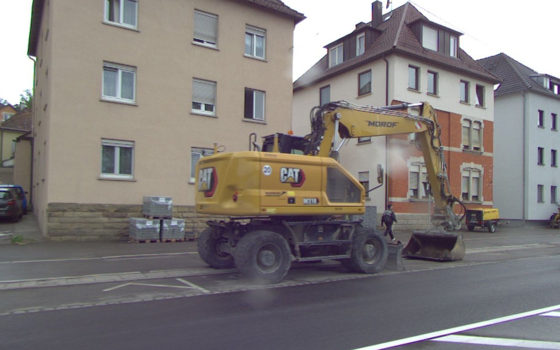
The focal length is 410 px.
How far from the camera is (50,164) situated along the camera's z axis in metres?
14.1

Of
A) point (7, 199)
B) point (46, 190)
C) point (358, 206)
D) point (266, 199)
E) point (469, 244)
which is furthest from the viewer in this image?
point (7, 199)

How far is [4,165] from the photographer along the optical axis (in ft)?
106

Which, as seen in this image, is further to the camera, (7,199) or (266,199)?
(7,199)

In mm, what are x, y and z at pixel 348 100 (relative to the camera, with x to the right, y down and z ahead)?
(1689, -1774, 10516)

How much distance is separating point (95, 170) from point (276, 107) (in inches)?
336

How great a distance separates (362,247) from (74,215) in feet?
33.9

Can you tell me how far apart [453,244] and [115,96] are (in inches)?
498

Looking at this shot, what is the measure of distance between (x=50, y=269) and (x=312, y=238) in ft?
18.1

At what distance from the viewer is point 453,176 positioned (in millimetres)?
26736

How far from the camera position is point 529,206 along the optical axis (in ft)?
106

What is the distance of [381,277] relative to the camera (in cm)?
838

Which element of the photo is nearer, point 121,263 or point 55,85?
point 121,263

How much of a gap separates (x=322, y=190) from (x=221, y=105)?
10079 millimetres

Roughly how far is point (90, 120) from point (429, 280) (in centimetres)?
1250

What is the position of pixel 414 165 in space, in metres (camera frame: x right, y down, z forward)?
(7.99, -0.54, 25.05)

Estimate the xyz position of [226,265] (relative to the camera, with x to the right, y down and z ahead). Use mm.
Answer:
(-1272, 2060, 9660)

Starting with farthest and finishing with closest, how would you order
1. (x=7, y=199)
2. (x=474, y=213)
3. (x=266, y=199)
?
1. (x=474, y=213)
2. (x=7, y=199)
3. (x=266, y=199)

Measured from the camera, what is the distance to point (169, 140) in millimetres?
16456

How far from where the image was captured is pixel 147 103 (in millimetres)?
16067

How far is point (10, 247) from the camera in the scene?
1173 cm

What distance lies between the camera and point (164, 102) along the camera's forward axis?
1644cm

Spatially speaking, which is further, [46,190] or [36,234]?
[46,190]
